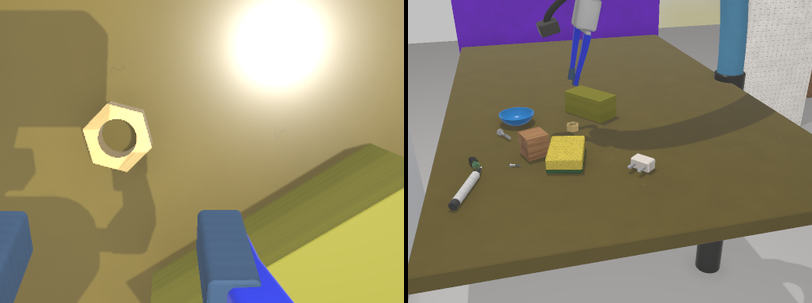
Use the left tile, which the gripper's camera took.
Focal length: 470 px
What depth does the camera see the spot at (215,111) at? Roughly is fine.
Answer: Around 8 inches.
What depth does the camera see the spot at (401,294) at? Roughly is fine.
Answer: Around 7 inches.
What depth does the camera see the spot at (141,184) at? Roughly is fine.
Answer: Around 8 inches.
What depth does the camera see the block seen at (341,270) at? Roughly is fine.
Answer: Around 7 inches.
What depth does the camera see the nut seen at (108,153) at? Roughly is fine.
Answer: Around 8 inches.
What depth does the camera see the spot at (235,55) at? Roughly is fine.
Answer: Around 8 inches.
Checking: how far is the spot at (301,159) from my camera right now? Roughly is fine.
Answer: The depth is 9 inches.
